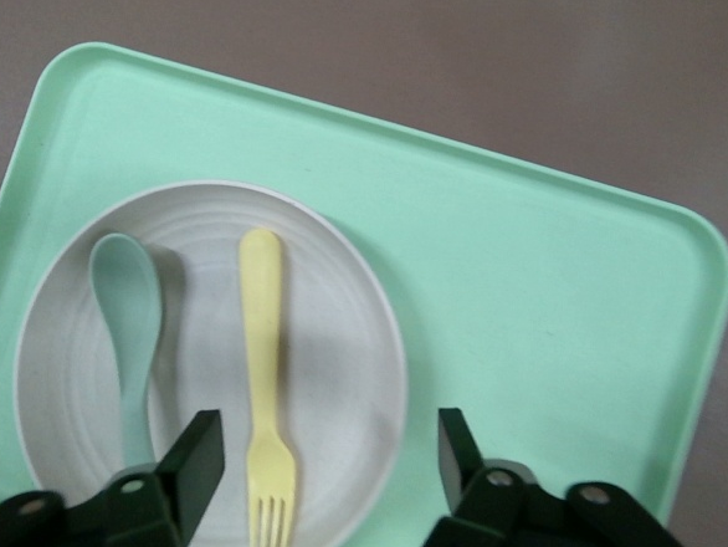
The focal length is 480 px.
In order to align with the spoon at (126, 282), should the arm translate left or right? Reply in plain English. Horizontally, the spoon at (126, 282) is offset from the gripper to the left.
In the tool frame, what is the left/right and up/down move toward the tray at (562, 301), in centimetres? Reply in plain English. The alignment correction needed for the tray at (562, 301) in the tool frame is 11.2cm right and 2.6cm up.
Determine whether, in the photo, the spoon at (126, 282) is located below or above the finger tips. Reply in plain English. The spoon at (126, 282) appears above the finger tips in the photo.
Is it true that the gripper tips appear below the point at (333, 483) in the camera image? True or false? False.
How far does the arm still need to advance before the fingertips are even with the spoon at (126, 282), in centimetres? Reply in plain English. The along-axis distance from the fingertips to the spoon at (126, 282) works out to 8.9cm.
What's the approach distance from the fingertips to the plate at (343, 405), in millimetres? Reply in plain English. Only counting the approach direction, the plate at (343, 405) is forward of the fingertip plane by 81mm.
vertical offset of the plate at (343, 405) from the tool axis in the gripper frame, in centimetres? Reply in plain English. The gripper's vertical error to the plate at (343, 405), expressed in its own frame, is 2.9cm down.
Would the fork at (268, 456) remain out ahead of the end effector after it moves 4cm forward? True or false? true
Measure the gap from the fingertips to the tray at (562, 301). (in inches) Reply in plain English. The Euclidean distance from the gripper fingertips to the tray at (562, 301) is 5.5in.
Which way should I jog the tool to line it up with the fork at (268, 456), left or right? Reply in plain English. With the gripper as reference, the fork at (268, 456) sits to the left.
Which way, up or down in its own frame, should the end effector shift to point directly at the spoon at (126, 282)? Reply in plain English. In the gripper's frame, pointing straight at the spoon at (126, 282) requires the gripper to move up.
